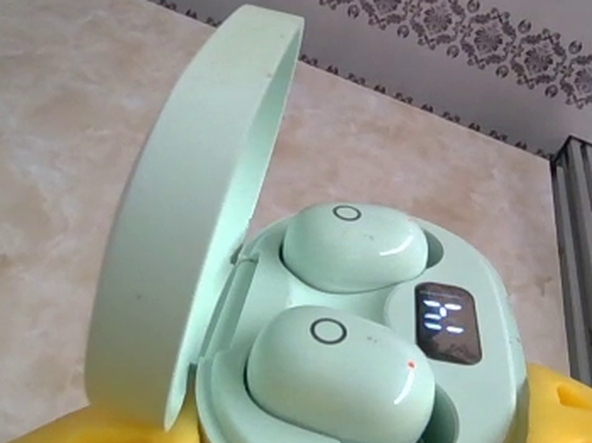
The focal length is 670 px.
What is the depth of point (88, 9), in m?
0.647
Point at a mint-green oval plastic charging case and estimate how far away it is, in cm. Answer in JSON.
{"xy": [188, 296], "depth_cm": 6.4}
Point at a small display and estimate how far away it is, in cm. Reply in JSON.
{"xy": [447, 330], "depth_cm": 8.5}
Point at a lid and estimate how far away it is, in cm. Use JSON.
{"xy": [188, 202], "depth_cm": 6.5}
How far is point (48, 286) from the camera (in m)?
0.377
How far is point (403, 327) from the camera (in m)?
0.085
